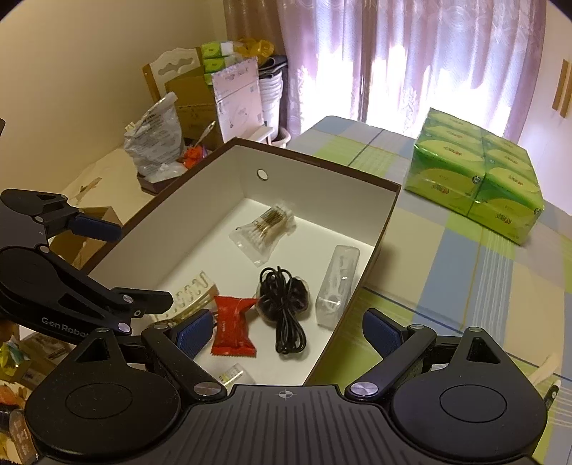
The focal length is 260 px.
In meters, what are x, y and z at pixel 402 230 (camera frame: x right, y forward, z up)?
(0.182, 0.382, 0.022)

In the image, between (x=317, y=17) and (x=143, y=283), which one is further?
(x=317, y=17)

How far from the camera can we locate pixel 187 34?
4.090ft

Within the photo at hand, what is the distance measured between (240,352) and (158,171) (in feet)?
2.920

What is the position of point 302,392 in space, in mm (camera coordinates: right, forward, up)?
(5, 56, -35)

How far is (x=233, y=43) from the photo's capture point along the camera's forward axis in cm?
106.5

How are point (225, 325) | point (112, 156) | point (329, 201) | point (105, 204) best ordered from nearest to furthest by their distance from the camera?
point (225, 325), point (329, 201), point (105, 204), point (112, 156)

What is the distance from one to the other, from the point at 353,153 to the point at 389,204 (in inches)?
10.48

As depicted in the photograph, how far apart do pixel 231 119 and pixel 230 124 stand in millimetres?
27

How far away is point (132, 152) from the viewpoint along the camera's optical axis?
34.75 inches

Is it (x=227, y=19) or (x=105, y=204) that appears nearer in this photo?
(x=105, y=204)

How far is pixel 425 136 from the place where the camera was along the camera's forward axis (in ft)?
1.293

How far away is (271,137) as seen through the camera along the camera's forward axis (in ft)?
4.905

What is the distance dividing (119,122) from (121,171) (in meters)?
0.407

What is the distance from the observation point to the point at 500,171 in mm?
328

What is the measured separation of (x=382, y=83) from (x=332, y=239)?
1.256 meters

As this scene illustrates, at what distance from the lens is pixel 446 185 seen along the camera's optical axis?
1.233ft

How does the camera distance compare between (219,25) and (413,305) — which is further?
(219,25)

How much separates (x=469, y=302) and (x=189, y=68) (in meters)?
1.515

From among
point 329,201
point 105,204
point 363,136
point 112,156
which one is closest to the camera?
point 329,201

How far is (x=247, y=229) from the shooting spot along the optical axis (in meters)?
0.371

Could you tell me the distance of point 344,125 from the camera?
607 mm

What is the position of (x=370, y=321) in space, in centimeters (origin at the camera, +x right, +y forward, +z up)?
(3.9, 11.2, -3.4)
